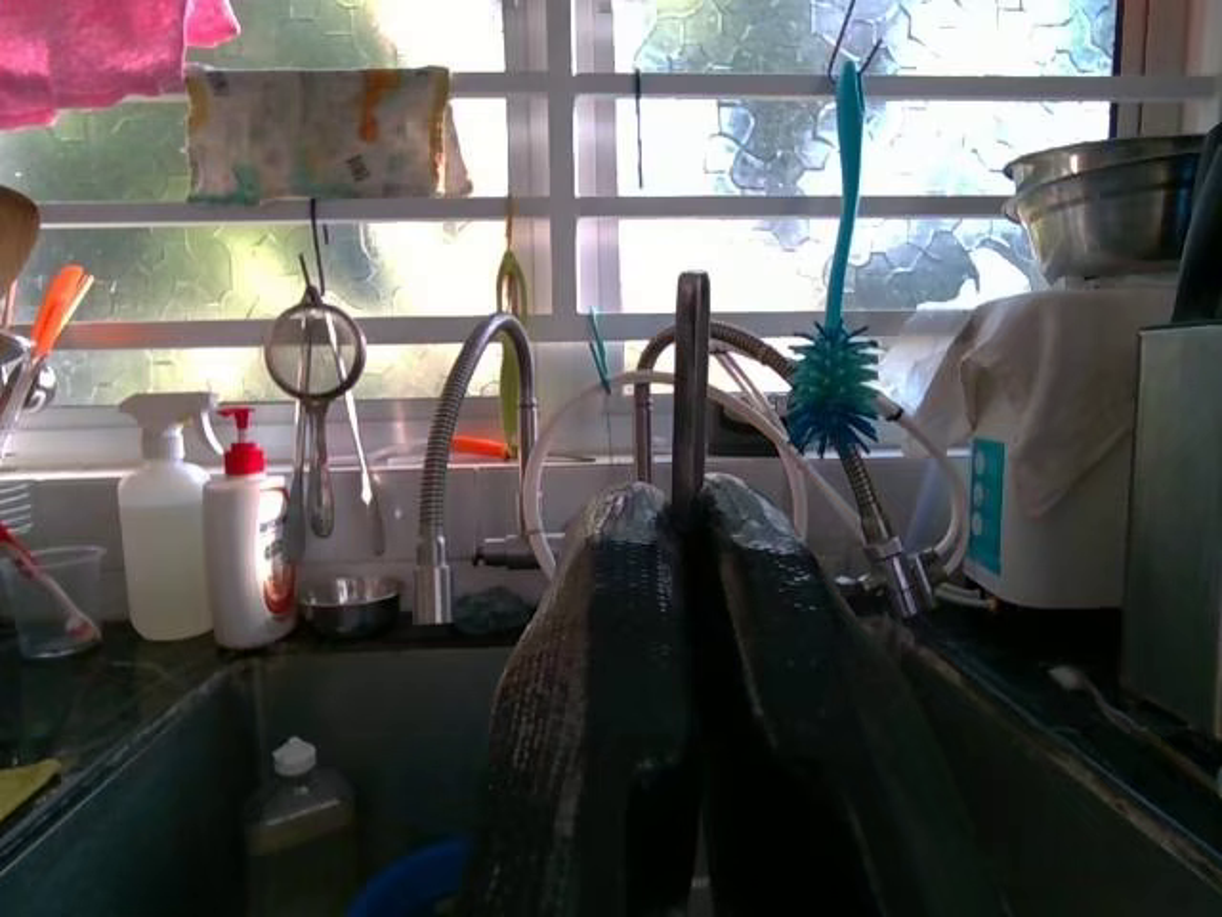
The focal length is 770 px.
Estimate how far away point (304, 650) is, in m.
0.594
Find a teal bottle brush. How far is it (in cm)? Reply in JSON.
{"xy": [833, 363], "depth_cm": 48.3}
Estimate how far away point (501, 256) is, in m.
0.659
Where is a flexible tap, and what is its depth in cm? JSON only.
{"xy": [436, 461], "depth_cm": 44.9}
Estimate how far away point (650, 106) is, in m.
0.662
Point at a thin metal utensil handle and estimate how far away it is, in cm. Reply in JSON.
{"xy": [690, 384], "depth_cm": 9.4}
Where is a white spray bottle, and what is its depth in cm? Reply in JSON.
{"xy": [163, 524], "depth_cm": 58.5}
